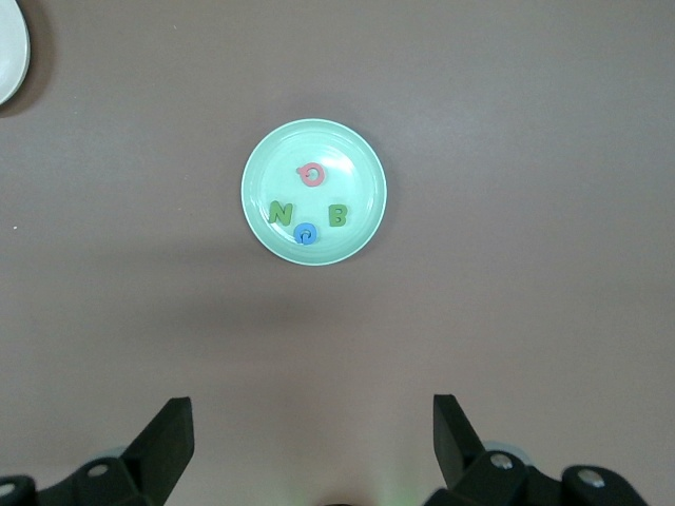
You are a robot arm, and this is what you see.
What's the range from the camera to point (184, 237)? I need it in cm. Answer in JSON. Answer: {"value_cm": 59.7}
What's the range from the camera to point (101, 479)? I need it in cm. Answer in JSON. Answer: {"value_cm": 10.0}
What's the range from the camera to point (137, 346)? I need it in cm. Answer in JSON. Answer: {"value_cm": 63.0}
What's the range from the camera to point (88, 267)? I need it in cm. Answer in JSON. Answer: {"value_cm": 60.9}
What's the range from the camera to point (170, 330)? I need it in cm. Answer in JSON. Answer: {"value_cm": 62.4}
